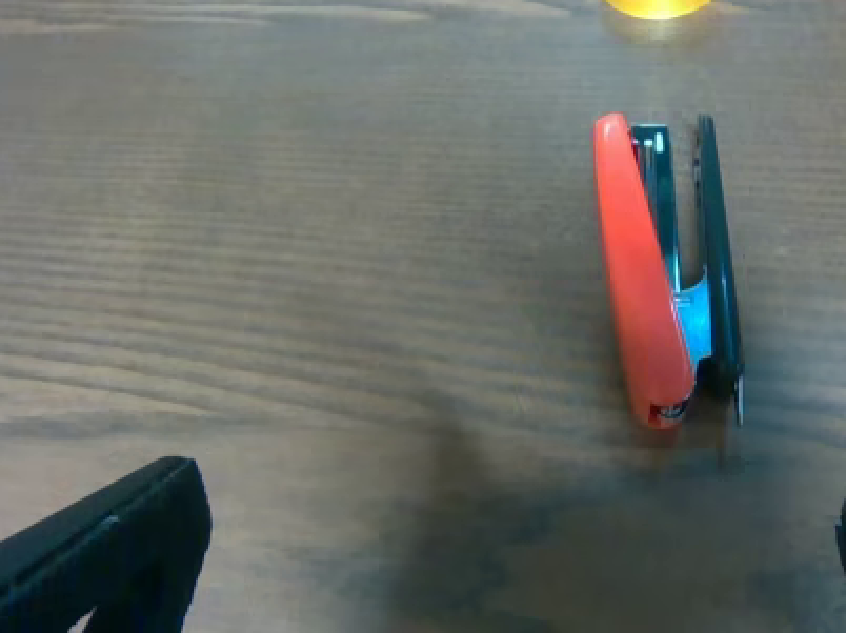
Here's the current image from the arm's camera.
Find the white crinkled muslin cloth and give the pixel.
no white crinkled muslin cloth visible

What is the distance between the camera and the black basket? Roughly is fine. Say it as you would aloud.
no black basket visible

Can you see a red stapler?
yes

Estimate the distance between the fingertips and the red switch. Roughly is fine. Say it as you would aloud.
no red switch in view

